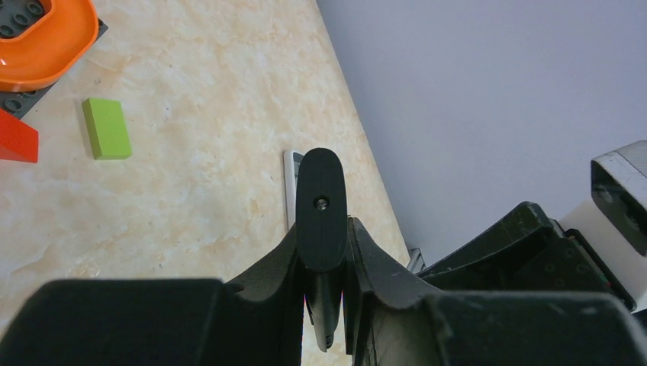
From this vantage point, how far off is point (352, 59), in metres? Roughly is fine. Somewhere near 0.81 metres.
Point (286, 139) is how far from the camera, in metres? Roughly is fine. Estimated at 0.51 metres.
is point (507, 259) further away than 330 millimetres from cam no
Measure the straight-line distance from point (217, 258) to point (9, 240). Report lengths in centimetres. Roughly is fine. Looks like 17 centimetres.
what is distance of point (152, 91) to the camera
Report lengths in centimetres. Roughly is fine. Looks like 33 centimetres.
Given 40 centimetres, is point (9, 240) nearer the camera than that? yes
